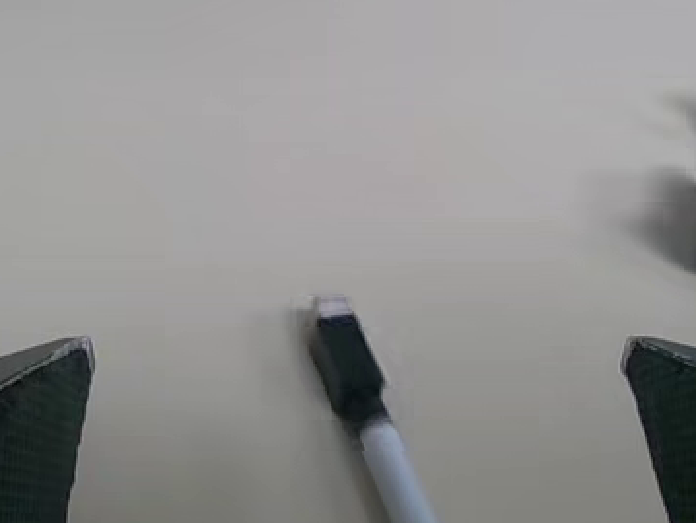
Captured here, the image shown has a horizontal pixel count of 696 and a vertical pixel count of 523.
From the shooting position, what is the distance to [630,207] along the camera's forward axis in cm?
27.3

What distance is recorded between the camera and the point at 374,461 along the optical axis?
0.175 meters

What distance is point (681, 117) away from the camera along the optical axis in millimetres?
325

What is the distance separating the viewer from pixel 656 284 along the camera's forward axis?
0.803 ft

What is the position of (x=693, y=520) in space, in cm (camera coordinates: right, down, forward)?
(3.9, 2.9, 8.8)

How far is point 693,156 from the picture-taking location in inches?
11.99

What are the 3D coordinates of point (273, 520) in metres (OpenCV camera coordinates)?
(-0.016, 0.055, 0.161)

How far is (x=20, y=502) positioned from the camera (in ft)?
0.238

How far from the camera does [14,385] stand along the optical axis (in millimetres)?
75

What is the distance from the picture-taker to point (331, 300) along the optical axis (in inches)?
8.22

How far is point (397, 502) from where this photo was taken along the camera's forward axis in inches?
6.61

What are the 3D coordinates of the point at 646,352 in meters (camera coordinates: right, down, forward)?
(0.038, 0.012, 0.100)
